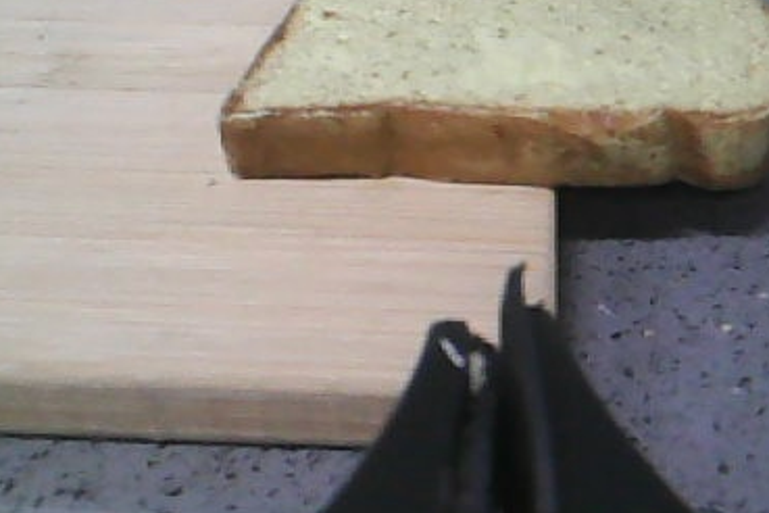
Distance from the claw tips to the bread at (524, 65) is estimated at 0.155m.
